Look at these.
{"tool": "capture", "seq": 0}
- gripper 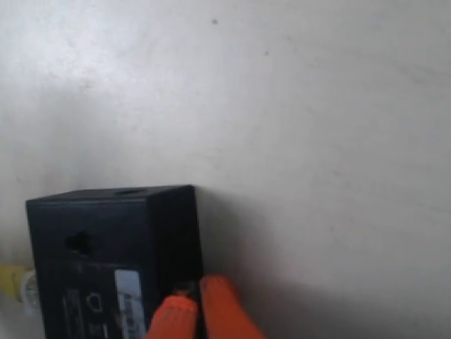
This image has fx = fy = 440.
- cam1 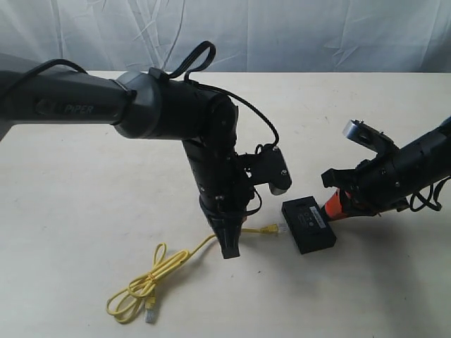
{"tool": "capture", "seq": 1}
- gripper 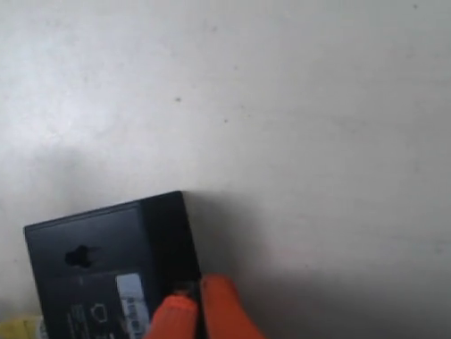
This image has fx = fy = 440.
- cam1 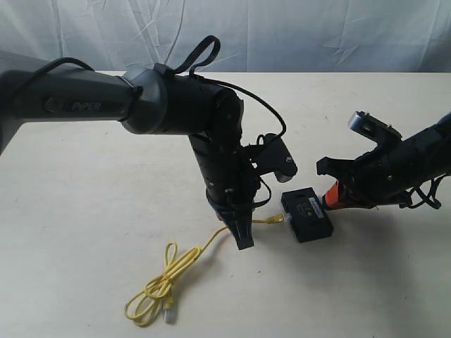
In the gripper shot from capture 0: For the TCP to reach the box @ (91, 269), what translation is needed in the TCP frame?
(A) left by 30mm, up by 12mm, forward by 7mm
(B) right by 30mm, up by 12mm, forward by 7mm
A
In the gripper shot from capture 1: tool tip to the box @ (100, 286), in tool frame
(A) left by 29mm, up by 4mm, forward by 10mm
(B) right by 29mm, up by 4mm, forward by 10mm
A
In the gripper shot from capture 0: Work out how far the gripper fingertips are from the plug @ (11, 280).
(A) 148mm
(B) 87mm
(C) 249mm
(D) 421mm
B
